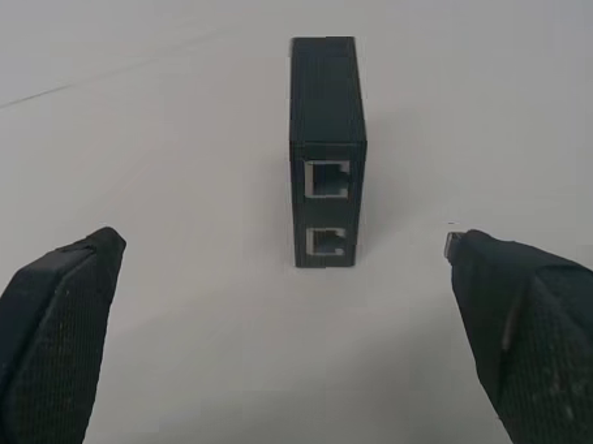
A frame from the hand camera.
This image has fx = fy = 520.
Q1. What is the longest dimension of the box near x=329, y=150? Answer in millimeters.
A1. Roughly 68 mm.

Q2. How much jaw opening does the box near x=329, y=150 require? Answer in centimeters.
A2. Somewhere near 1.9 cm.

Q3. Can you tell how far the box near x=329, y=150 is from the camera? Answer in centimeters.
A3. Its depth is about 12.5 cm.

